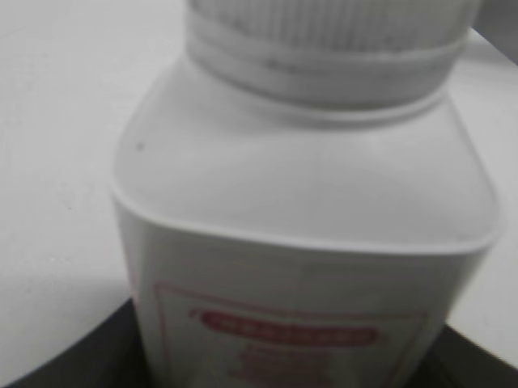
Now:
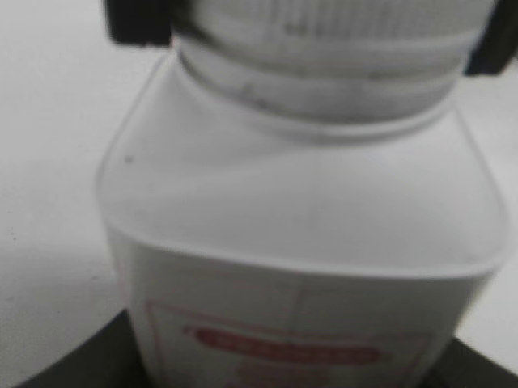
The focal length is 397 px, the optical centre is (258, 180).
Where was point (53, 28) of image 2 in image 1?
[100, 29]
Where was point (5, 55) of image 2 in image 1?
[56, 50]
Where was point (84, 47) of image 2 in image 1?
[128, 47]
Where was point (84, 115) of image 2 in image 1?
[130, 106]
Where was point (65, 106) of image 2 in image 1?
[113, 98]
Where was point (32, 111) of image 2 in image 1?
[84, 101]
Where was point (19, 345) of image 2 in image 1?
[81, 293]
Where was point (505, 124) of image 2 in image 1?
out of view
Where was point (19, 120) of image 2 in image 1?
[73, 108]
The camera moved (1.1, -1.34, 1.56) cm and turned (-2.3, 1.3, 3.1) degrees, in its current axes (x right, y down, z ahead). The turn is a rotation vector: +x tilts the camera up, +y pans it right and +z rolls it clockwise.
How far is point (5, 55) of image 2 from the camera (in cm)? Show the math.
Match in image 1: (56, 50)
Lens distortion: small
With the camera's turn undone = (56, 50) rotated by (2.3, -1.3, -3.1) degrees = (34, 42)
Parallax in x = 34 - 5 = 29 px
Pixels from centre = 34 - 258 = -224 px
Depth = (focal length * move right - pixels from centre * move ahead) / parallax = (397 * 1.1 - (-224) * 1.56) / 29 = (436.7 - (-349.44)) / 29 = 786.14 / 29 = 27.1 cm
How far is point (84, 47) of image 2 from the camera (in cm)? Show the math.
Match in image 1: (128, 47)
Lens distortion: small
With the camera's turn undone = (128, 47) rotated by (2.3, -1.3, -3.1) degrees = (108, 36)
Parallax in x = 108 - 84 = 24 px
Pixels from centre = 108 - 258 = -150 px
Depth = (focal length * move right - pixels from centre * move ahead) / parallax = (397 * 1.1 - (-150) * 1.56) / 24 = (436.7 - (-234)) / 24 = 670.7 / 24 = 27.9 cm
